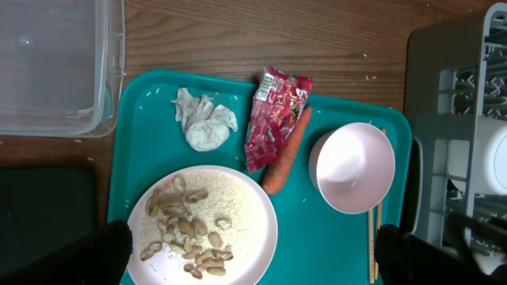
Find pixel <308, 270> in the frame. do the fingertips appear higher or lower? Higher.
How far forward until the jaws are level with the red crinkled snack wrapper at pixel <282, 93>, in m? Approximately 0.241 m.
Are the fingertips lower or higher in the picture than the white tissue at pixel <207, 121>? Lower.
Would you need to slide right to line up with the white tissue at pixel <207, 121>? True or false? False.
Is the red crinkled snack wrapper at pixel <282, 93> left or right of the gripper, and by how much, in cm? 3.5 cm to the right.
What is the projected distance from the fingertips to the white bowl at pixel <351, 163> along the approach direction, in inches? Approximately 10.2 in.
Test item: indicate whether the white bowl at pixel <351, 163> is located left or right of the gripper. Right.
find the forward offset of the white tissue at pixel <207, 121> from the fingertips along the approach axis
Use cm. Approximately 20.8 cm.
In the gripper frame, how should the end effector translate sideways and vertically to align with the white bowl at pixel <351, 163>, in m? 0.145 m to the right and 0.122 m down.
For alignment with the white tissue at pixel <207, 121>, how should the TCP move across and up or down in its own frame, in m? 0.054 m to the left and 0.036 m down.
